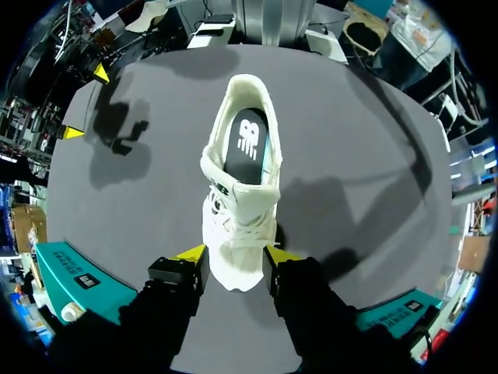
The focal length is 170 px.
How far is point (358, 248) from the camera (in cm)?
24.0
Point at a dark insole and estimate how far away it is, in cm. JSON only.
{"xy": [250, 126], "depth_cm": 23.0}
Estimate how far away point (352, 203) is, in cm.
25.2
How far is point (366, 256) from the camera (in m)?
0.24
